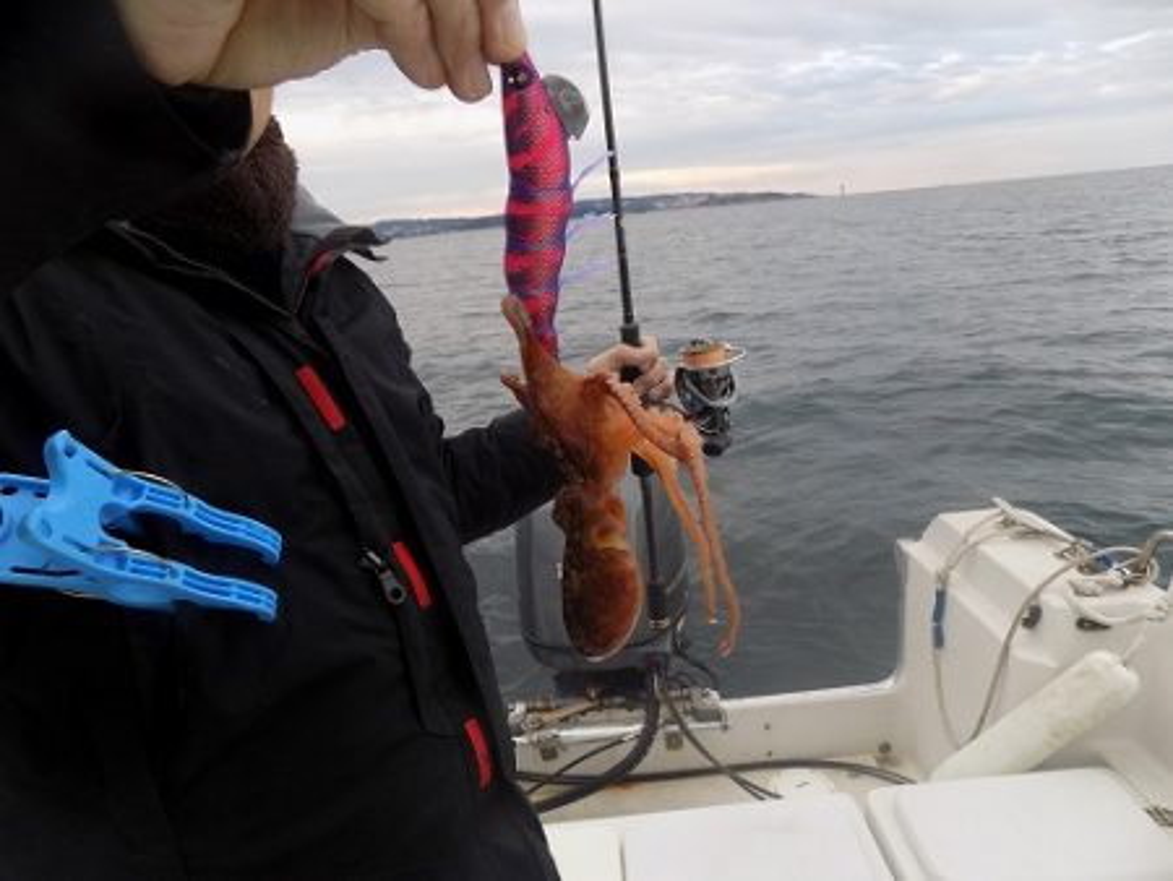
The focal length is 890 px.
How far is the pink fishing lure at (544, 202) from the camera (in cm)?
39.2
